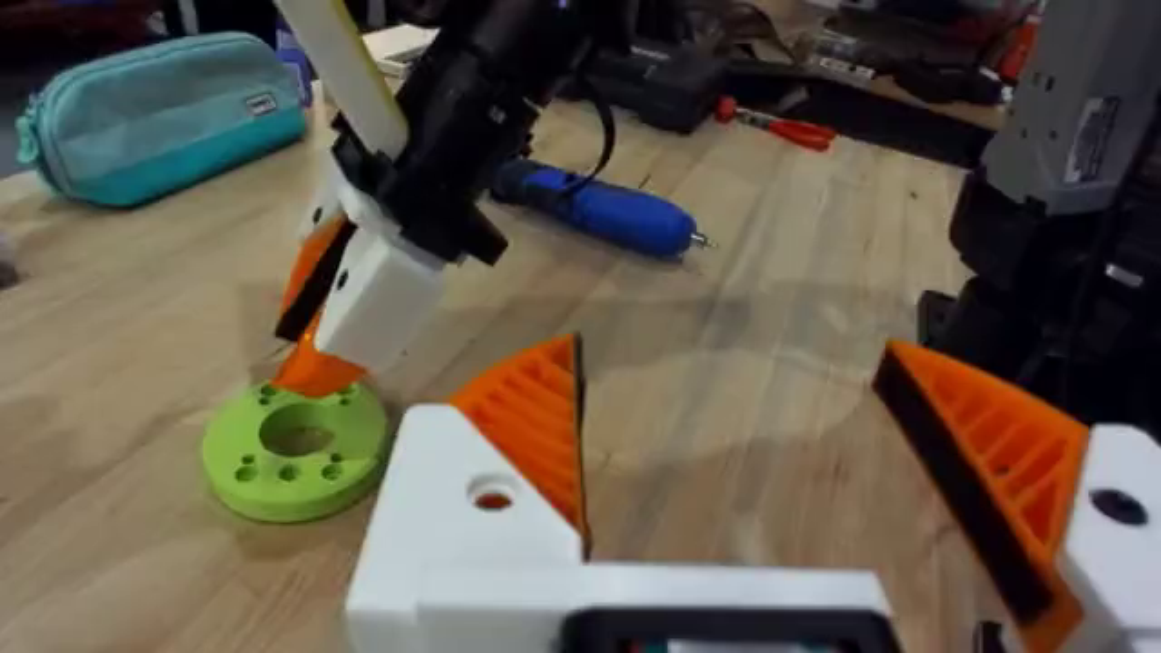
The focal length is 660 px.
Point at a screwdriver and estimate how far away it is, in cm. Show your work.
Position in the image: (626, 216)
Endpoints: (595, 237), (614, 186)
Size in the image = sqrt((614 - 595)**2 + (237 - 186)**2) = 54 px
Actual size ~ 4.6 cm
Depth = focal length * actual size / size in the image = 660 * 4.6 / 54 = 56.2 cm
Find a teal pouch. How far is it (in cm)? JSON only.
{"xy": [178, 107], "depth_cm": 54.7}
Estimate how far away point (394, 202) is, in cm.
27.9
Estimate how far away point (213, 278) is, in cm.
46.2
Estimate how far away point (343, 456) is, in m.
0.332
